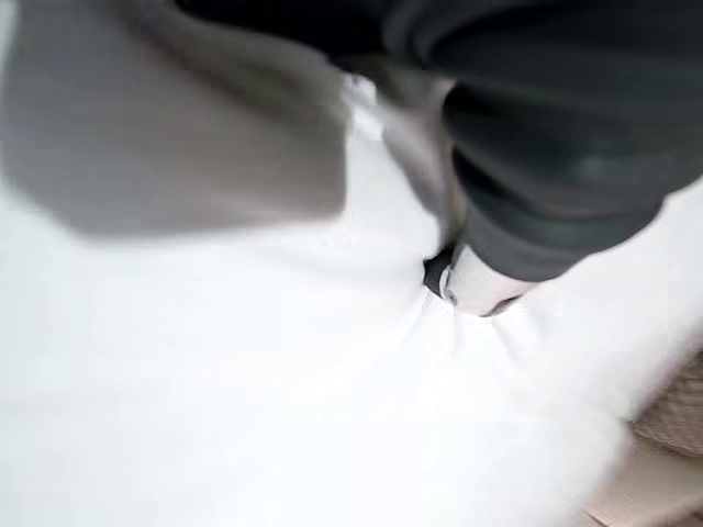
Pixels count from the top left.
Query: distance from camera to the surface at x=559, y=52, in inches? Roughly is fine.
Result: 4 in
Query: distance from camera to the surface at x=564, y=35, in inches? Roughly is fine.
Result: 3 in
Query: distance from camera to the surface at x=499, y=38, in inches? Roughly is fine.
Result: 4 in
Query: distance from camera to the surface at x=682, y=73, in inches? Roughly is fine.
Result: 3 in
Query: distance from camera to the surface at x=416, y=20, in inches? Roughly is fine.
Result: 4 in
